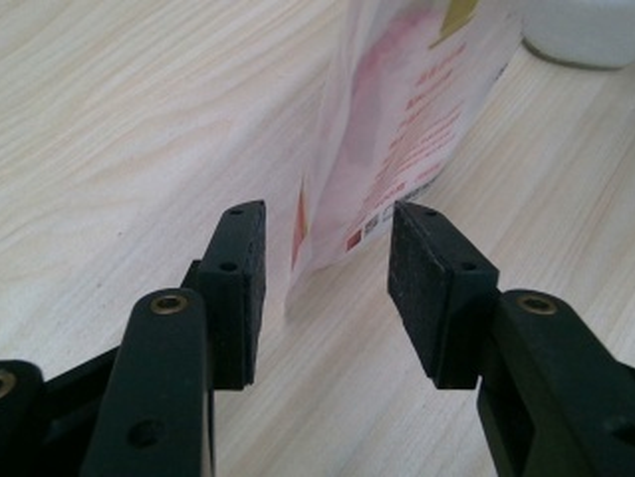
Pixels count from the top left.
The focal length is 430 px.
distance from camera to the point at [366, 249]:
18 cm.
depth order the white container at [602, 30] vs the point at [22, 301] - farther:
The white container at [602, 30].
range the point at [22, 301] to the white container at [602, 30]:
32 cm.
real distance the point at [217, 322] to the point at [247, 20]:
21 cm.
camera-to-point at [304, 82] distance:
22 cm.
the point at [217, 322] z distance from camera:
8 cm.
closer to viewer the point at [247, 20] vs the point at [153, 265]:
The point at [153, 265].
